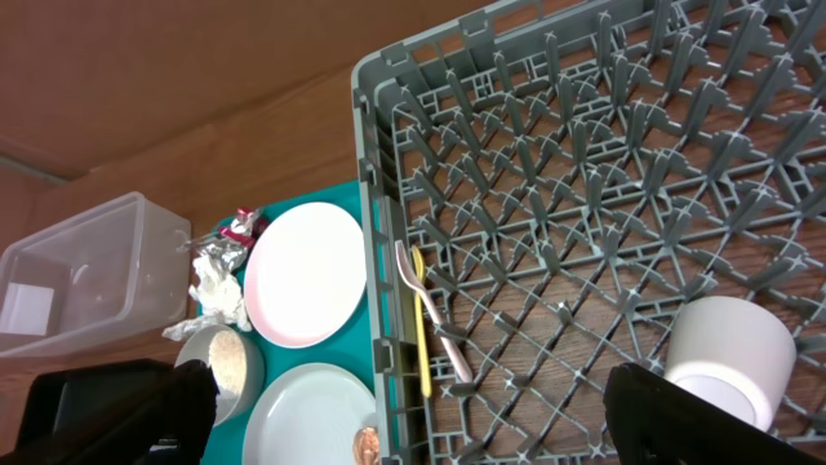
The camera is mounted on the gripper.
Q1. Which of the yellow spoon at (414, 251) or the small white cup at (732, 354) does not have the other one to its left, from the camera's view?
A1. the yellow spoon

Q2. If x-coordinates increased from the right edge toward the left edge, would the yellow spoon at (414, 251) have a higher x-coordinate than the small white cup at (732, 354)?
A2. yes

Q3. With a dark bar growing down from the image's top, would the yellow spoon at (414, 251) stay uncovered longer than the small white cup at (732, 354)?
A3. no

